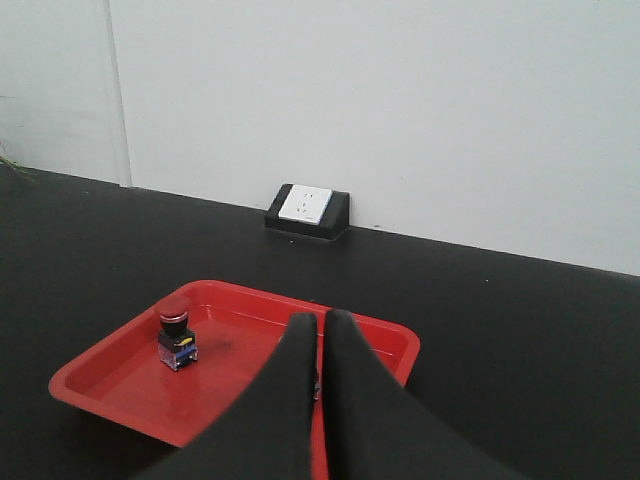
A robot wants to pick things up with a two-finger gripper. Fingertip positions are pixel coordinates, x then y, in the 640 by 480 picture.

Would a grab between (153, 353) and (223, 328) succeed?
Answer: No

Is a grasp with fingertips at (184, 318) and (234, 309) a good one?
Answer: No

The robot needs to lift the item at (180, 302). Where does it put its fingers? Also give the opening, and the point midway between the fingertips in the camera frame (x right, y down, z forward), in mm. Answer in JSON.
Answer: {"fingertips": [[146, 331], [200, 323]], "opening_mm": 57, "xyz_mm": [-162, 115, 553]}

